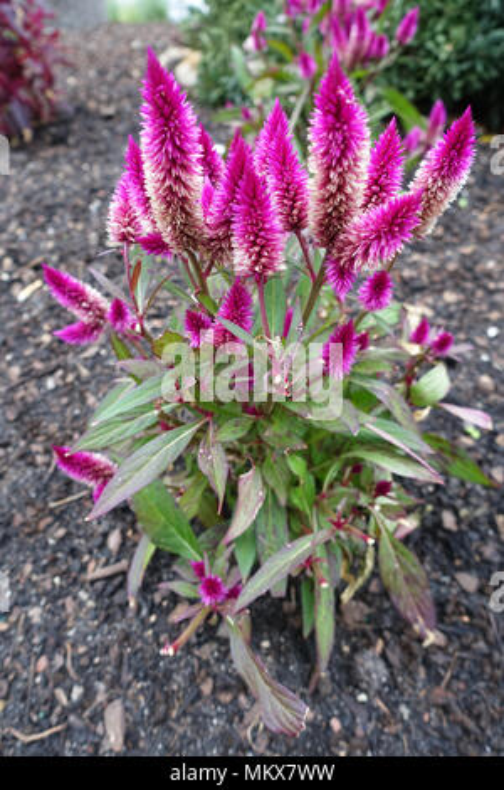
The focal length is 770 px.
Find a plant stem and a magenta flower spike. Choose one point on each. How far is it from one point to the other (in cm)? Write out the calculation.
Plant stem: pixel (315, 291), depth ≈ 36.1 cm
Magenta flower spike: pixel (172, 160), depth ≈ 29.9 cm
Offset in the image plane ≈ 7.3 cm
Depth offset = 36.1 - 29.9 = 6.2 cm
Straight-line distance = √(offset in the image plane² + depth offset²) = √(7.3² + 6.2²) = 9.6 cm
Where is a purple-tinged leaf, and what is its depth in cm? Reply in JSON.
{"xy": [405, 582], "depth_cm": 44.2}
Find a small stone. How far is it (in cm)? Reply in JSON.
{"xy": [115, 725], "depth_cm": 44.5}
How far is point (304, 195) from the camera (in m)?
0.310
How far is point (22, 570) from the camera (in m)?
0.507
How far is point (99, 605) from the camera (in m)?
0.490
